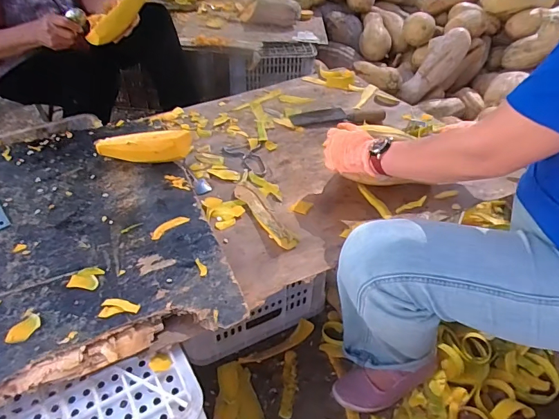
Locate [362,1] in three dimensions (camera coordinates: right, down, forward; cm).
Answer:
(38.7, -97.2, 188.1)

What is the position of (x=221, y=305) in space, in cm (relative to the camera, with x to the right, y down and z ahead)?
(-8.8, 14.2, 60.9)

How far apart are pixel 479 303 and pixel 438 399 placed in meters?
0.372

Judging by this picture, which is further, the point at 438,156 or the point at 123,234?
the point at 123,234

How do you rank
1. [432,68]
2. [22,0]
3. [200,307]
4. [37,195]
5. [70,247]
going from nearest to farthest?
[200,307] < [70,247] < [37,195] < [22,0] < [432,68]

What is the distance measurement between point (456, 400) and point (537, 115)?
0.590m

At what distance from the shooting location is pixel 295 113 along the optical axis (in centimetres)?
112.2

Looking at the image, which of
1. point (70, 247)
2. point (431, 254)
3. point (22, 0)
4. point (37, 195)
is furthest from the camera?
point (22, 0)

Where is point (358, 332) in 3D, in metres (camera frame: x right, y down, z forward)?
(0.151, 0.235, 0.788)

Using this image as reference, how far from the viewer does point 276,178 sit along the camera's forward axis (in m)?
0.895

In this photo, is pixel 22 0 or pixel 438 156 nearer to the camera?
pixel 438 156

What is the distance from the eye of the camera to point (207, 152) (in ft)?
3.161

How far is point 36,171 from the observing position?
33.82 inches

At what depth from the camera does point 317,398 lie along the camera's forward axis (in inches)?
33.11

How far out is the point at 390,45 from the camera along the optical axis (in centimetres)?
185.8

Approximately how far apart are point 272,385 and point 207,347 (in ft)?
0.514

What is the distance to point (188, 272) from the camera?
0.659 metres

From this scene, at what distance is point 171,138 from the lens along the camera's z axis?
0.853m

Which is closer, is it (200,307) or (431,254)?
(431,254)

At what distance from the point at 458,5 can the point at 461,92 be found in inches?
18.83

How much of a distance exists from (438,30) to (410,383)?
1.498 m

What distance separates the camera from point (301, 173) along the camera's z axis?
915mm

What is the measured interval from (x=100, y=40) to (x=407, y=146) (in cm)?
74.1
